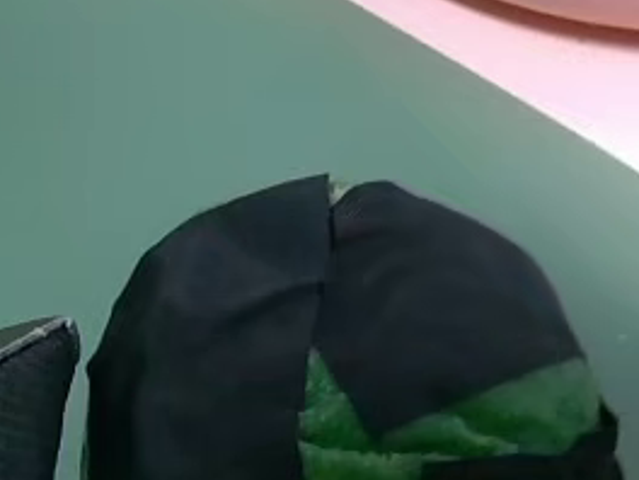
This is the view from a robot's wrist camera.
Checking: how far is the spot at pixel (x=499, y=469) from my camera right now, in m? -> Depth: 0.082 meters.
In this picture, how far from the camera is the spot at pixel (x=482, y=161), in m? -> The camera is 0.187 meters from the spot at pixel (x=482, y=161).
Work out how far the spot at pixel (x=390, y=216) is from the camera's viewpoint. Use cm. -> Close to 9.7 centimeters.
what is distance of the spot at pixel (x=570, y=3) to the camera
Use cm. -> Depth: 20.9 centimeters.
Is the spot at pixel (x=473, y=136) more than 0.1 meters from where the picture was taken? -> Yes.
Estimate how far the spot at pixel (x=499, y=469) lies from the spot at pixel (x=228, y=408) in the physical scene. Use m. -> Roughly 0.024 meters in a straight line.
